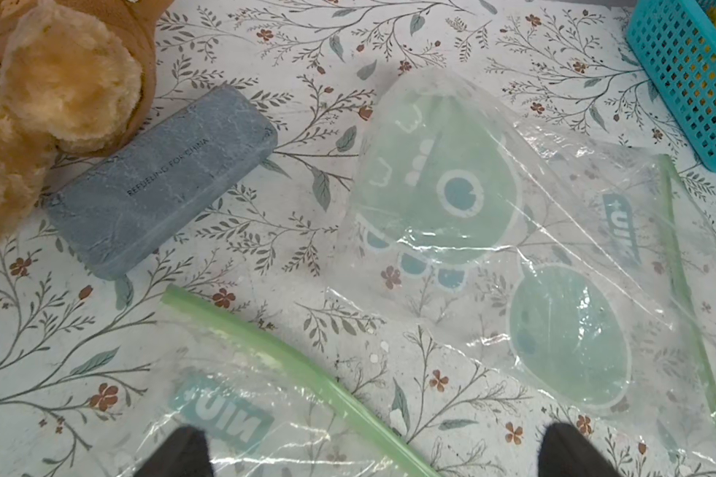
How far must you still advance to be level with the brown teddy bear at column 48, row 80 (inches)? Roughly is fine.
roughly 7 in

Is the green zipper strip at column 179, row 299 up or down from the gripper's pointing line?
down

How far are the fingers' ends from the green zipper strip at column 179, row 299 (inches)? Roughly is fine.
roughly 11 in

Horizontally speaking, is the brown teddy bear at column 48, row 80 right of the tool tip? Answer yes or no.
no

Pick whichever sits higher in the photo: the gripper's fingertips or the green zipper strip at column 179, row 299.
the green zipper strip at column 179, row 299

